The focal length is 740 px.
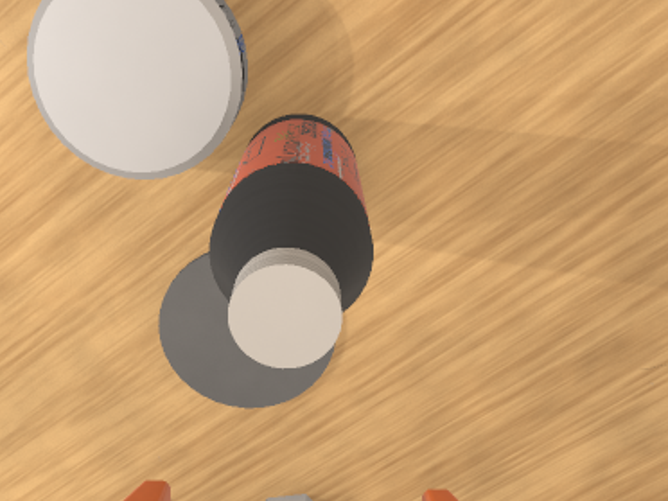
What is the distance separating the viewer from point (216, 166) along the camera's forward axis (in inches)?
13.48

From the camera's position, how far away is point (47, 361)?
37.4 cm

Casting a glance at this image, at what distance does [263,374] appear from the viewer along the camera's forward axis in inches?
14.72

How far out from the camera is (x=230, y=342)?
0.37 meters

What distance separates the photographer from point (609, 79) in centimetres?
33.4
